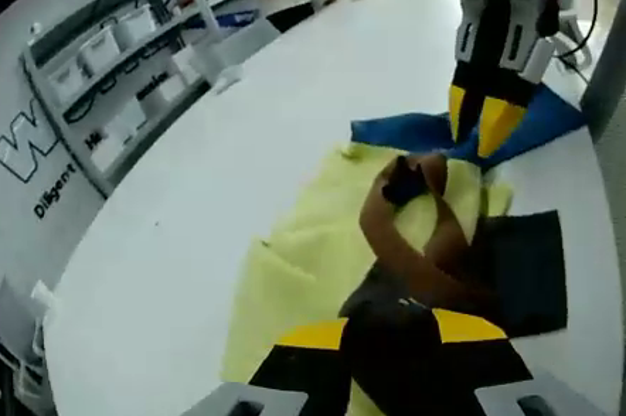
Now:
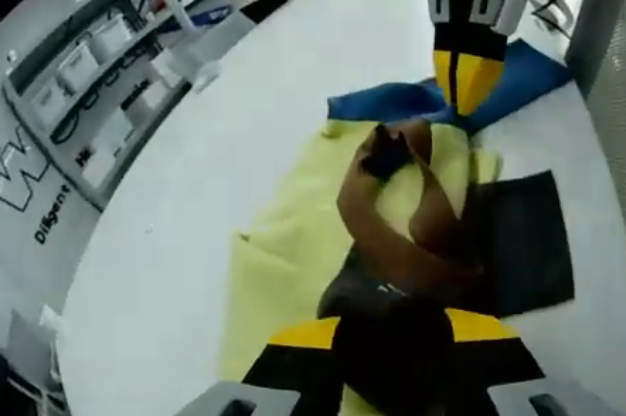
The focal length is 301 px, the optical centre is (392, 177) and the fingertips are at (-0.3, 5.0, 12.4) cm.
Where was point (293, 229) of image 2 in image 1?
[311, 241]
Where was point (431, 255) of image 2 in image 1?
[448, 276]
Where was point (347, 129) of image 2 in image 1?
[369, 153]
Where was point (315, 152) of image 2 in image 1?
[335, 170]
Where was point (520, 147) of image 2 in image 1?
[530, 186]
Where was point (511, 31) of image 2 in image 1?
[537, 79]
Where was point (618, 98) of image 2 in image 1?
out of view
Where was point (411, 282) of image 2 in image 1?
[431, 297]
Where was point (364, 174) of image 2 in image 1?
[383, 200]
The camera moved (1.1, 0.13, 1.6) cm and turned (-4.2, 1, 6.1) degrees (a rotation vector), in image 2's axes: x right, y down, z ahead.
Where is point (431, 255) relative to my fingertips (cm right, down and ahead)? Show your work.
Same point in image 1: (448, 276)
Lens distortion: too large to triangulate
Estimated depth ≈ 14.4 cm
Right of the camera = (x - centre x) * depth / focal length = (431 - 392) * 14.4 / 301 = 1.9 cm
Down from the camera = (y - centre y) * depth / focal length = (255 - 177) * 14.4 / 301 = 3.7 cm
From the fingertips = (right, down, depth) - fingertips = (1.9, 3.7, 14.4) - (-0.3, 5.0, 12.4) = (2.2, -1.3, 2.0) cm
Between the fingers? no
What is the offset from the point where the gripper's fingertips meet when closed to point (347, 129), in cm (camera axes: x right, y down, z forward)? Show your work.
Same point in image 1: (369, 153)
Lens distortion: small
Without the rotation = (369, 153) rotated by (4.2, -1, -6.1) degrees = (360, 134)
Parallax in x = 360 - 347 = 13 px
Pixels from centre = 360 - 392 = -32 px
Depth = (focal length * move right - pixels from centre * move ahead) / parallax = (301 * 1.1 - (-32) * 1.6) / 13 = (331.1 - (-51.2)) / 13 = 382.3 / 13 = 29.4 cm
Right of the camera = (x - centre x) * depth / focal length = (347 - 392) * 29.4 / 301 = -4.4 cm
Down from the camera = (y - centre y) * depth / focal length = (129 - 177) * 29.4 / 301 = -4.7 cm
From the fingertips = (right, down, depth) - fingertips = (-4.4, -4.7, 29.4) - (-0.3, 5.0, 12.4) = (-4.1, -9.7, 17.0) cm
Between the fingers? no
